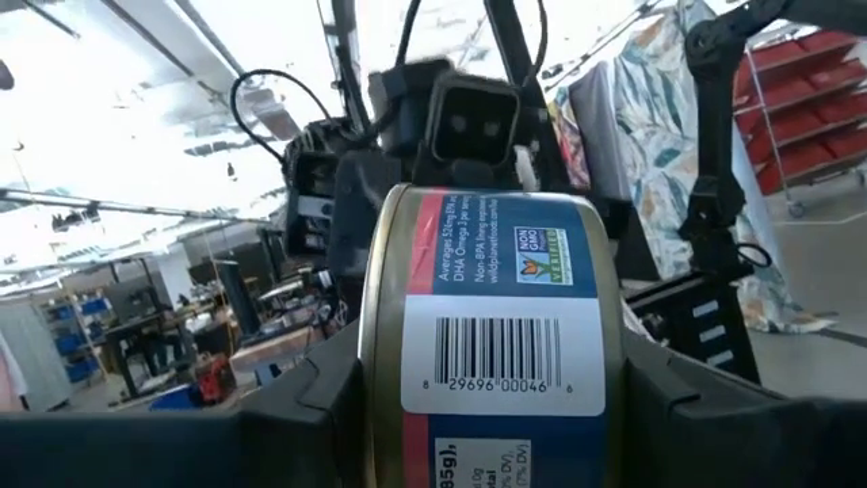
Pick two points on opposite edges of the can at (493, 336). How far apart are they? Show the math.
Physical span ≈ 4.7 cm
Edge pixels: (359, 336), (619, 336)
Span in pixels = 619 - 359 = 260 px
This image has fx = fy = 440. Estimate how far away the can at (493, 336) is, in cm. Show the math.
Depth = focal length * physical span / span in pixels = 440 * 4.7 / 260 = 8.0 cm
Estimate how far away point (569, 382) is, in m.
0.07
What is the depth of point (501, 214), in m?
0.09
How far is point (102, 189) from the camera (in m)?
4.83
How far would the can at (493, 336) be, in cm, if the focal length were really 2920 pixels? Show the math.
Depth = focal length * physical span / span in pixels = 2920 * 4.7 / 260 = 52.8 cm
